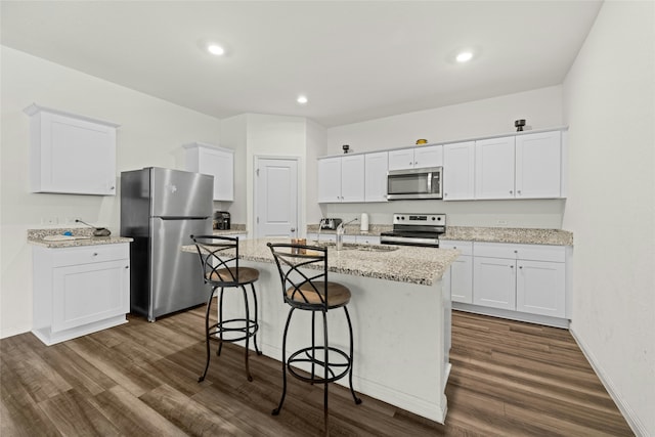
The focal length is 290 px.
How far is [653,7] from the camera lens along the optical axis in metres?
1.48

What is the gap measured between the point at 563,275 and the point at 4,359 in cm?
515

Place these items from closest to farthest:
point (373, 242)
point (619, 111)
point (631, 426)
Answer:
point (631, 426) < point (619, 111) < point (373, 242)

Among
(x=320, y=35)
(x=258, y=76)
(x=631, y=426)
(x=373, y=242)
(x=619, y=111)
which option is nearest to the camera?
(x=631, y=426)

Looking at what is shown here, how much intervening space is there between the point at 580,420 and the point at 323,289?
1.67 metres

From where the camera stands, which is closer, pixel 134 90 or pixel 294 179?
pixel 134 90

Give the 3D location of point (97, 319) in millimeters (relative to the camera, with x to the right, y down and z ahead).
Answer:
(-2290, 1010, 2877)

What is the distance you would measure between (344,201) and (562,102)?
3047mm

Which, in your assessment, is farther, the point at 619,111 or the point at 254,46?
the point at 254,46

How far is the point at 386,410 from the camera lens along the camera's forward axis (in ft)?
5.72

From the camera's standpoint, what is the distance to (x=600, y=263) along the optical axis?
7.13ft

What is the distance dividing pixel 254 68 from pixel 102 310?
297 cm

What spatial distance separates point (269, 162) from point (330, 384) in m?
3.46

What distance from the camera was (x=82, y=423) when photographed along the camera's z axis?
166 centimetres

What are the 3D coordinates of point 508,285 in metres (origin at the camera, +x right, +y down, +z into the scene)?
(2.04, 0.75, 3.26)

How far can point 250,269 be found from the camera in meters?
2.24

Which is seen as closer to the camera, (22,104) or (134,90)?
(22,104)

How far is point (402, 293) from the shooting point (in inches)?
69.0

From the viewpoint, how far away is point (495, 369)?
2.21 m

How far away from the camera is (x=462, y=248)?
355cm

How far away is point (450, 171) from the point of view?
385cm

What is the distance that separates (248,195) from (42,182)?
2.30 meters

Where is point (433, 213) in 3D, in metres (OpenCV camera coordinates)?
(1.56, -0.08, 4.25)
